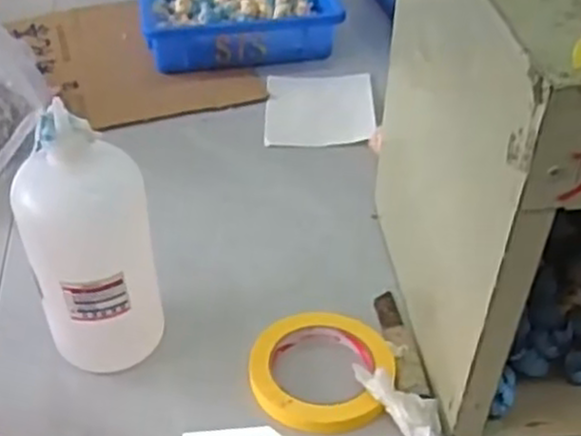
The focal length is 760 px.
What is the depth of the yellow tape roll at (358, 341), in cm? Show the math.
Opposite edges: (247, 372), (396, 372)
True span: about 11.3 cm
Span in the image = 396 - 247 = 149 px
Distance from the camera = focal length * true span / span in the image = 760 * 11.3 / 149 = 57.6 cm
